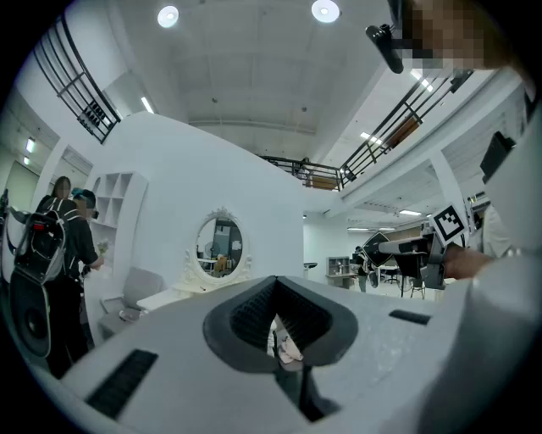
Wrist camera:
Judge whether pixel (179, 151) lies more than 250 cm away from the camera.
No
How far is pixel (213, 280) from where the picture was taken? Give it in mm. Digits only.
1029
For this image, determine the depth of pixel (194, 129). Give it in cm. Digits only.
148.9
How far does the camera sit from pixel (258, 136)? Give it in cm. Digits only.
495.0
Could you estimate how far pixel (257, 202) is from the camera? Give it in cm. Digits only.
131.0
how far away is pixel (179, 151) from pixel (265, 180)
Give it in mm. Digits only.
1227
